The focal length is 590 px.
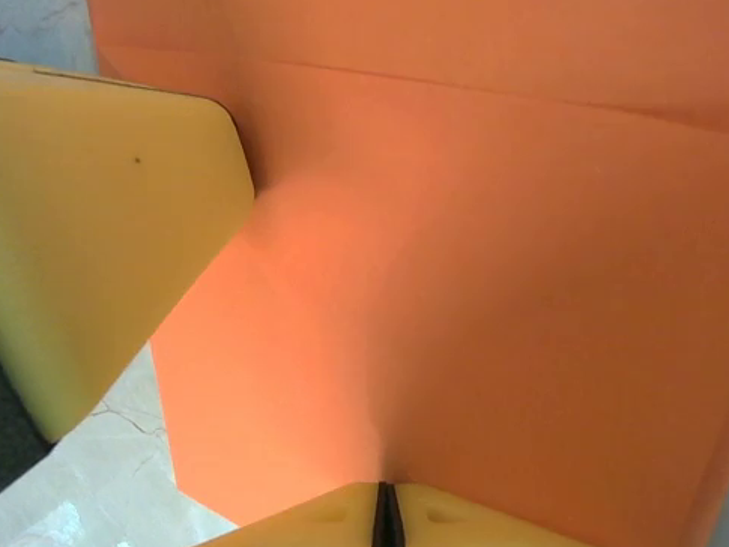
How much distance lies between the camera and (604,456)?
0.067 metres

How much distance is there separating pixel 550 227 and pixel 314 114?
0.031m

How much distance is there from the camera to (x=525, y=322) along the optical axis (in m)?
0.066

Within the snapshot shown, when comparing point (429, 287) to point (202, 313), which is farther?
point (202, 313)

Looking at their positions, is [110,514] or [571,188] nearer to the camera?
[571,188]

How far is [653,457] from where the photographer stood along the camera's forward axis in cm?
6.4

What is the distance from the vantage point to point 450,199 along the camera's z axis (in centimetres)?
6.6

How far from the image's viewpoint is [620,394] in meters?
0.063

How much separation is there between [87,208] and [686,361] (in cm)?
6.0

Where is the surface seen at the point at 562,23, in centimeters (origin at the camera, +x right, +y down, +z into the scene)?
(1.8, -2.3, 5.4)

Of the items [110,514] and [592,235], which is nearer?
[592,235]

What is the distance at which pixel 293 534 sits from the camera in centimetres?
7.2

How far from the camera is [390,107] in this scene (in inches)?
2.60

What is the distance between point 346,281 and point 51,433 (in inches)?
1.51

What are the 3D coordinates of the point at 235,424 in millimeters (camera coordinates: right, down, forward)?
(-24, 28, 108)

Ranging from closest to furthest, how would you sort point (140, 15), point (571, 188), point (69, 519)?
point (571, 188) → point (140, 15) → point (69, 519)

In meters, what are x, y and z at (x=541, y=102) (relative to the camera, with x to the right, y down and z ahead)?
(0.017, -0.016, 0.057)

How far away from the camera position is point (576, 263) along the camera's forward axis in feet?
0.198

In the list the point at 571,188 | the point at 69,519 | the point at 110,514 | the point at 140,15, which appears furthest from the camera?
the point at 69,519

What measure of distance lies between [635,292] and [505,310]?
0.56 inches

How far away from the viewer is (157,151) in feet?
0.211

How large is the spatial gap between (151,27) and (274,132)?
0.025m

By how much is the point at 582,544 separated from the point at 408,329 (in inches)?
1.30
